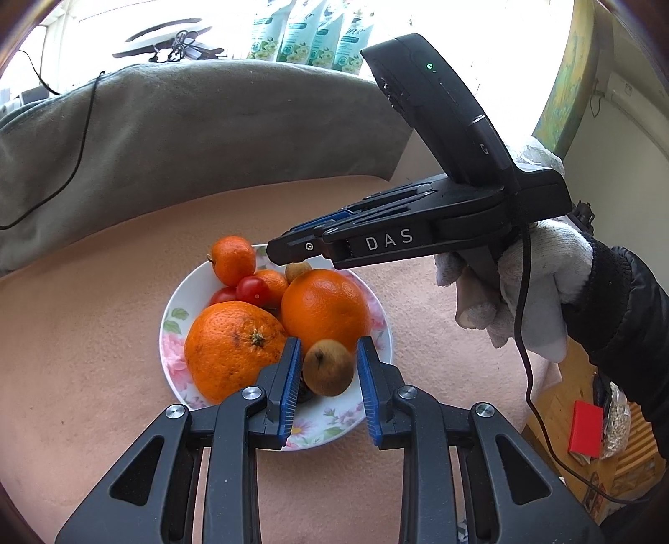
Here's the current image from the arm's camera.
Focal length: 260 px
Estimate the camera's range to the spot at pixel (x=226, y=426). Use centimetres. -> 6.1 cm
What is the Euclidean distance between the spot at pixel (x=419, y=281) and the spot at pixel (x=262, y=155), in centimetres? -> 25.4 cm
Checking: how far is the spot at pixel (x=147, y=119) from my camera right now, in centimetres? -> 16.9 cm
i need the depth for the spot at pixel (x=391, y=434)
Use centimetres. -> 6.6 cm
What's the z-distance of the spot at pixel (x=419, y=281) from the camera, in centimetres? -> 29.4 cm
Is the spot at pixel (x=430, y=174) in front of the spot at pixel (x=262, y=155), as seen from the camera? -> nope
Any idea how far the spot at pixel (x=226, y=426) is from the spot at pixel (x=430, y=174), in centimetres? -> 64.3 cm
